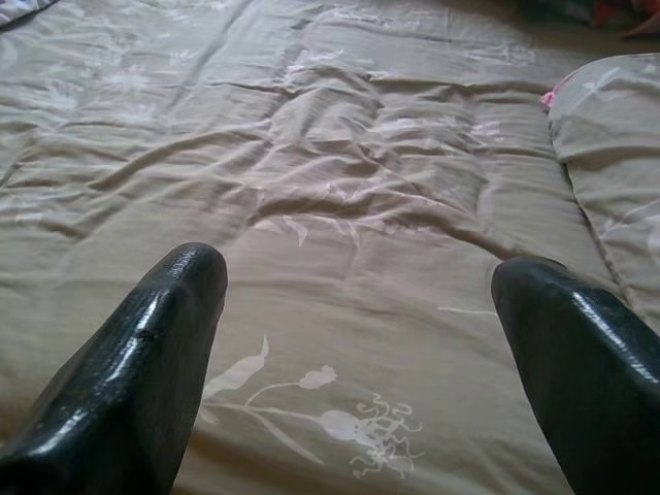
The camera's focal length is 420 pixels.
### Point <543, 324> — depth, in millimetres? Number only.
80

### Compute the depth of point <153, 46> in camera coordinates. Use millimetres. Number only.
711

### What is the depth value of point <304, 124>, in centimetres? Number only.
57.5

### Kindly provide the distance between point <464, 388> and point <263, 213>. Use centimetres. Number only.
26.5

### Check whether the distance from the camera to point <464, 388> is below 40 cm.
yes

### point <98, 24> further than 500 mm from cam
yes

